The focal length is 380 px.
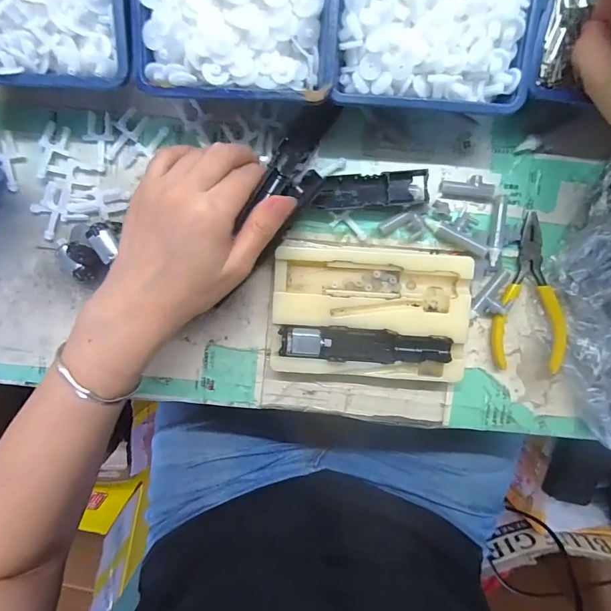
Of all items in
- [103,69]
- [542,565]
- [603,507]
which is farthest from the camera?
[542,565]

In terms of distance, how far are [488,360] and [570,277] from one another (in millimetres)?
82

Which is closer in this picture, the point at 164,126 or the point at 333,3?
the point at 333,3

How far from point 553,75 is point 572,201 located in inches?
3.56

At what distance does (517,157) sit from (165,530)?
459mm

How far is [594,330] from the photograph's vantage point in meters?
0.267

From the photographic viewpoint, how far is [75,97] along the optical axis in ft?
0.892

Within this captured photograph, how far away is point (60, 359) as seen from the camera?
230 mm

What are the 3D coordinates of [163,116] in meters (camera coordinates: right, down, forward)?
(-0.101, -0.135, 0.272)

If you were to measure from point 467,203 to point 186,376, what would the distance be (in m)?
0.248

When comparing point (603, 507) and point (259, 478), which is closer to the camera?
point (259, 478)

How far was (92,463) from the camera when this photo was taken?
26.4 centimetres

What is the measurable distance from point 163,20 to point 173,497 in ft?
1.326

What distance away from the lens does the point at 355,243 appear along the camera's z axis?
28.4cm

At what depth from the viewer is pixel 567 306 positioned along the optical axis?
276 millimetres

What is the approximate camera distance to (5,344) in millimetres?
295

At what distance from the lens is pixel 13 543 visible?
23.6 centimetres

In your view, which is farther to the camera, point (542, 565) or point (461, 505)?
point (542, 565)

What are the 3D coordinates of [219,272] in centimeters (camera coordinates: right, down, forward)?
(-5.1, -1.9, 22.5)

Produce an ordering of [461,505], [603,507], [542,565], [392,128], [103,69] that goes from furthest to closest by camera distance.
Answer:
[542,565]
[603,507]
[461,505]
[392,128]
[103,69]

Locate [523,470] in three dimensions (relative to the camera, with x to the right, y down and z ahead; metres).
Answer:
(0.361, 0.272, 0.639)

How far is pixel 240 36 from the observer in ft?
0.733

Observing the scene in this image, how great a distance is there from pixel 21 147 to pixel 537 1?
0.354 m
